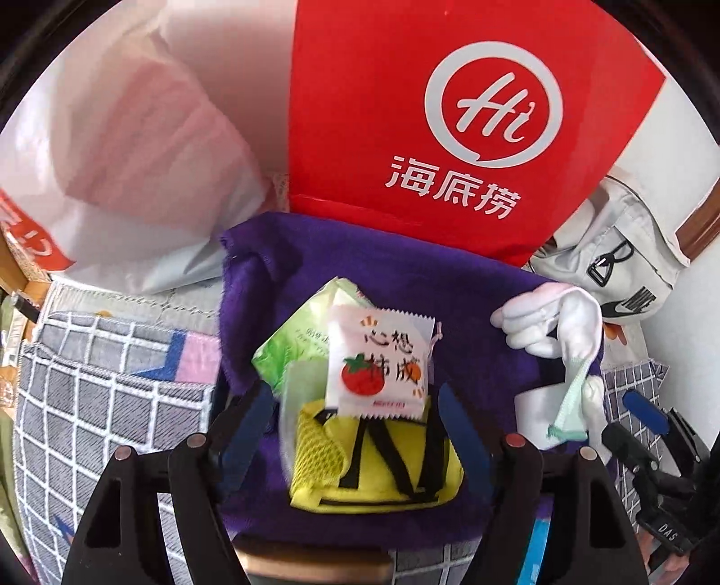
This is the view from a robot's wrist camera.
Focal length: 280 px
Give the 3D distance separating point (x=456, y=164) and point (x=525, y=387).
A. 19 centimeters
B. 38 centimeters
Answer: A
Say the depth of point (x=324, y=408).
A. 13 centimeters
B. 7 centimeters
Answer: A
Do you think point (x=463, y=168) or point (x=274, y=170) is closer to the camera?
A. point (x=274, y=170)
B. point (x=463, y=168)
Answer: B
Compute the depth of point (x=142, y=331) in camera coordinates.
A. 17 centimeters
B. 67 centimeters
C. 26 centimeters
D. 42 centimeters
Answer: A
